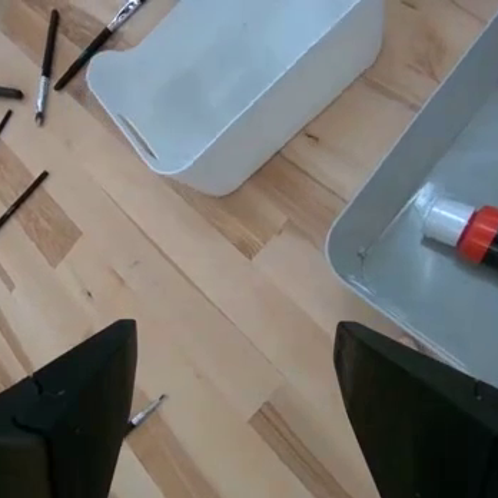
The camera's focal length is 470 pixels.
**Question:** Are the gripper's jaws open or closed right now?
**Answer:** The gripper is open, with a wide gap between its two jaws.

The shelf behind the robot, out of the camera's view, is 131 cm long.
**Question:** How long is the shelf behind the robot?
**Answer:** The shelf behind the robot is 131 cm long.

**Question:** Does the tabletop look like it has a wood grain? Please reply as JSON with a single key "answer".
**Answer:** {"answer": "yes"}

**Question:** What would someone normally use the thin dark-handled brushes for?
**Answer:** They are normally used for applying something like paint or makeup.

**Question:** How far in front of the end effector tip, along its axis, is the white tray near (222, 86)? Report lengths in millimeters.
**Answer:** For the fingertips to be even with the white tray near (222, 86), the arm must advance 328 mm.

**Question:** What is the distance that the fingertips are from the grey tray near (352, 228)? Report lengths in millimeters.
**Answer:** The grey tray near (352, 228) is located 195 mm from the end effector's fingertips.

